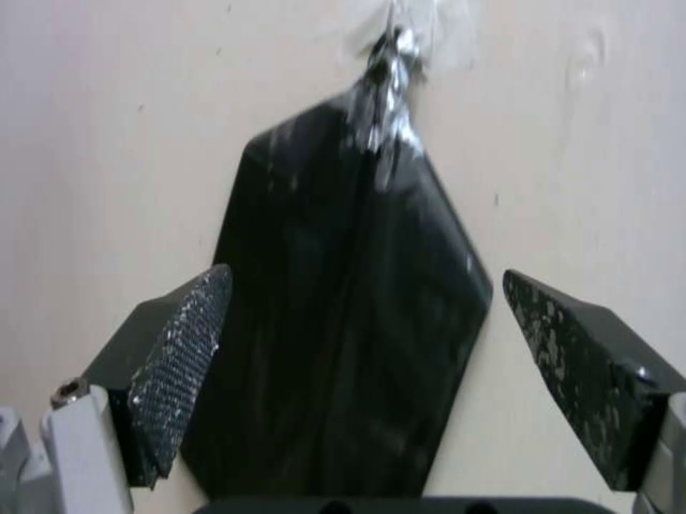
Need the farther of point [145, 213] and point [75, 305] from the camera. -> point [75, 305]
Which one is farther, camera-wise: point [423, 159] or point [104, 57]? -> point [104, 57]
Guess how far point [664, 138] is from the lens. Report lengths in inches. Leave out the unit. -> 8.4
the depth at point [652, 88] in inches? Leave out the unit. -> 8.5
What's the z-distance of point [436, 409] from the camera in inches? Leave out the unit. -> 10.6
